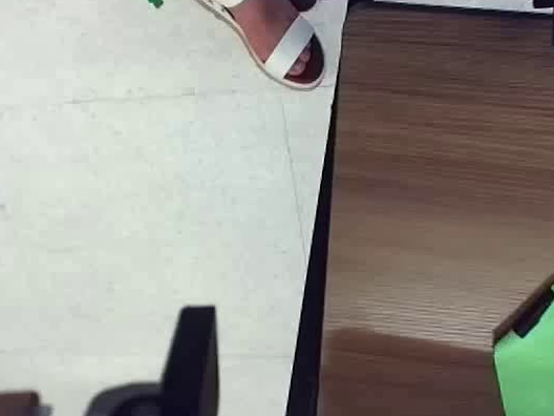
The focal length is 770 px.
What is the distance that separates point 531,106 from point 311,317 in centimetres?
28.8

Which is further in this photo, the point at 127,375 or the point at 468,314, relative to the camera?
the point at 127,375

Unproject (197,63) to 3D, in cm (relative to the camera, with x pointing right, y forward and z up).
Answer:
(-13.7, 135.9, 25.0)

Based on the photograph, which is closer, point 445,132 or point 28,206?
point 445,132

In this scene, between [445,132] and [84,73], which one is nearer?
[445,132]

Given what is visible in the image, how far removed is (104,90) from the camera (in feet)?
4.68

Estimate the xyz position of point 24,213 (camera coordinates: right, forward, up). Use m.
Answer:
(-0.524, 1.623, -0.013)

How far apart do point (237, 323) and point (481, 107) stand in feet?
3.96

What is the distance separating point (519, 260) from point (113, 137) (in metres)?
1.02

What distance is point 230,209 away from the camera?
1.52m

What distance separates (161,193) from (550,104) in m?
1.08

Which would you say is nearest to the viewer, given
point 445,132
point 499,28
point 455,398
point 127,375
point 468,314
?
point 499,28

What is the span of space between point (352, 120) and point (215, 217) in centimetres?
99.2

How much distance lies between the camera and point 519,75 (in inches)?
20.70

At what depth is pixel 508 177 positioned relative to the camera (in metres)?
0.56

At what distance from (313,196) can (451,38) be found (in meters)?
0.95

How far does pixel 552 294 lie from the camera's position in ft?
1.99

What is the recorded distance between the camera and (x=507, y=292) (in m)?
0.61

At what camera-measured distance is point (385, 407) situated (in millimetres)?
710

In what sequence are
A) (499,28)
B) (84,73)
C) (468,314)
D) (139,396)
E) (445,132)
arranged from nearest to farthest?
(139,396) → (499,28) → (445,132) → (468,314) → (84,73)

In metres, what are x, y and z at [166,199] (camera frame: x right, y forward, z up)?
(-0.218, 1.533, 0.017)

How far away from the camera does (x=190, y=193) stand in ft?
4.96

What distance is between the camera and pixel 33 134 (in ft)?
4.96
